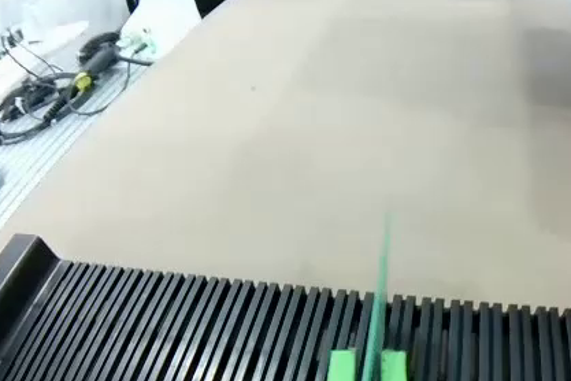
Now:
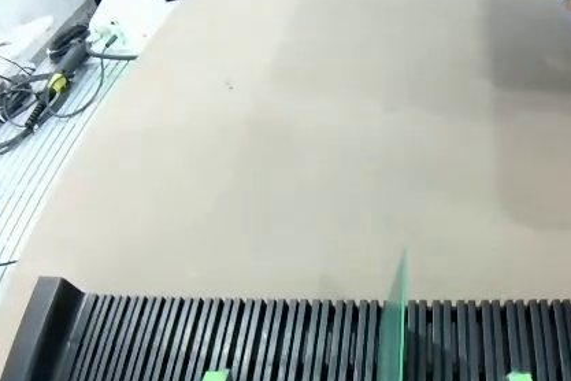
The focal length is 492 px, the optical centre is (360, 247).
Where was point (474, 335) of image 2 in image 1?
[499, 342]
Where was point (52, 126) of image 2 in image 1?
[70, 122]
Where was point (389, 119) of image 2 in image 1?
[416, 125]
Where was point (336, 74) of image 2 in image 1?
[363, 81]
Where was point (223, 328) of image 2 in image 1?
[202, 308]
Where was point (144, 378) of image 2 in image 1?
[102, 352]
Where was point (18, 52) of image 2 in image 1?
[48, 51]
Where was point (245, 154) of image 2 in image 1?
[258, 145]
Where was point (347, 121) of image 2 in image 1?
[370, 123]
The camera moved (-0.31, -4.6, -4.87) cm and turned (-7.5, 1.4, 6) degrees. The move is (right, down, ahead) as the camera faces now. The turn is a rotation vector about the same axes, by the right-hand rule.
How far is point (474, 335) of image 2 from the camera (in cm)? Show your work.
Same point in image 1: (499, 342)
Lens distortion: too large to triangulate
Estimated depth ≈ 29.9 cm
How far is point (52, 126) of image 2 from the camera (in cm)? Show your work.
Same point in image 1: (70, 122)
Lens distortion: too large to triangulate
Estimated depth ≈ 80.7 cm
